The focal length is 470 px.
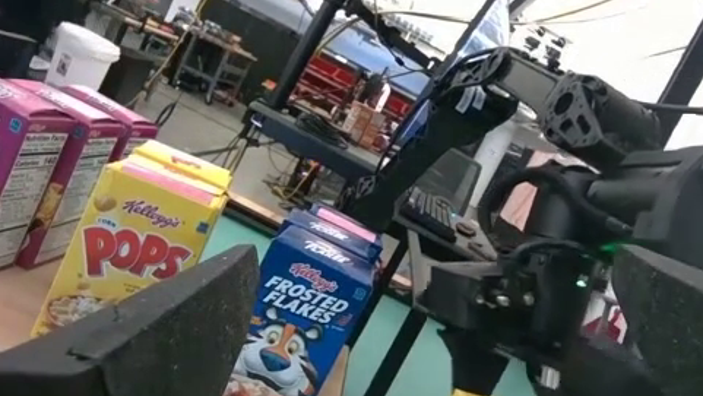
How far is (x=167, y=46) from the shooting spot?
3824 mm

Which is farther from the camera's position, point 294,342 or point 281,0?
point 281,0

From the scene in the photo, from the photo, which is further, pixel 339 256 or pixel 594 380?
pixel 339 256

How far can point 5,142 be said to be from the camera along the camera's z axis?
0.30 meters

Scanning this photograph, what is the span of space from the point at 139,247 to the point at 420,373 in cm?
39.1

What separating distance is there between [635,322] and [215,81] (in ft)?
13.67

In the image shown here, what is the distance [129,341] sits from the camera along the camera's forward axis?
0.07 meters

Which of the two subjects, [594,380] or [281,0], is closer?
[594,380]

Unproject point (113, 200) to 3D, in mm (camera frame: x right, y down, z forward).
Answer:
(-137, 1, 286)

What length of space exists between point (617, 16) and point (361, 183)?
3.42 meters

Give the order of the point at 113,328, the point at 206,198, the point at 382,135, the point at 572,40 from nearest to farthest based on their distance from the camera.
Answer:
the point at 113,328, the point at 206,198, the point at 382,135, the point at 572,40

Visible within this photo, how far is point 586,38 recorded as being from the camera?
11.178ft

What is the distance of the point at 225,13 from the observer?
13.047 feet

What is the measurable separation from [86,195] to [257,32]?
3.89 m

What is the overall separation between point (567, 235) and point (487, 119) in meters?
0.31

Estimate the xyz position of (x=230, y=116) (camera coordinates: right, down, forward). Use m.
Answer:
(-0.985, -0.676, 3.978)

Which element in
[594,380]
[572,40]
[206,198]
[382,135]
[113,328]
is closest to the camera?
[113,328]

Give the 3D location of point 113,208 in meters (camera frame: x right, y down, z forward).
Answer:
(-0.137, 0.006, 0.287)

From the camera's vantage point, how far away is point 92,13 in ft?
11.71

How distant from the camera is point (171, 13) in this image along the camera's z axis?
13.108 feet

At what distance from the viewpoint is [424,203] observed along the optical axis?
1.22m

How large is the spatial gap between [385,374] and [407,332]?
2.7 cm

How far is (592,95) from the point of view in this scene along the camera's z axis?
29.9cm
